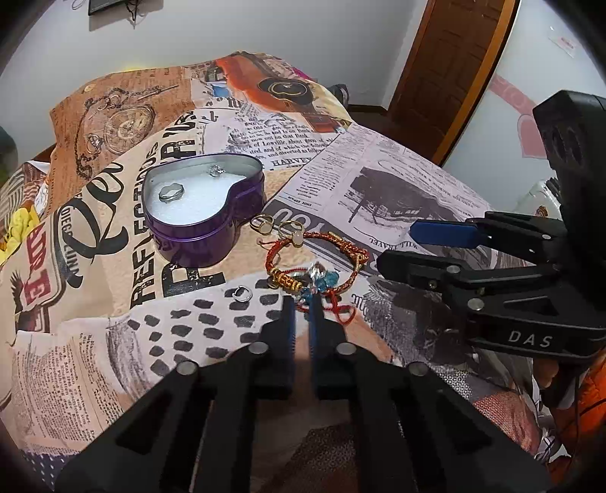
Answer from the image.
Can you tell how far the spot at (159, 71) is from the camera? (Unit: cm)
46.2 centimeters
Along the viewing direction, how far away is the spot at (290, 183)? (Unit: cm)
21.7 centimeters
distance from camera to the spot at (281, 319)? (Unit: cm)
9.8 centimeters
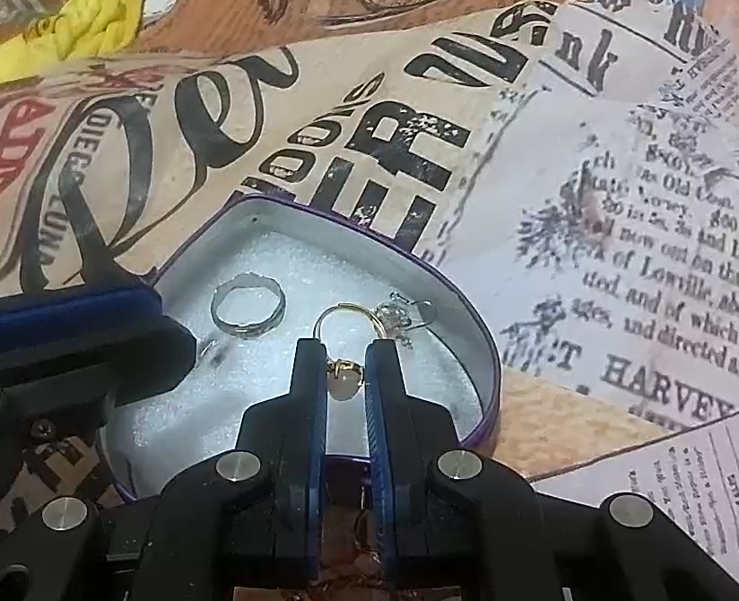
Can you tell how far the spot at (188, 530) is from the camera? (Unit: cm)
6.8 centimeters
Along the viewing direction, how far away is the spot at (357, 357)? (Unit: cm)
14.9 centimeters
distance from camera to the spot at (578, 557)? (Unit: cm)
7.0 centimeters
